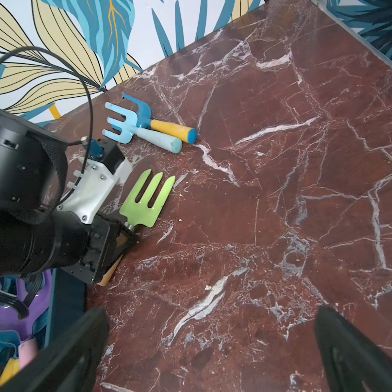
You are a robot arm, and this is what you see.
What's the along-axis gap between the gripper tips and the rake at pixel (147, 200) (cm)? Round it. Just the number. 26
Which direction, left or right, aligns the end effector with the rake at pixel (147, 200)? left
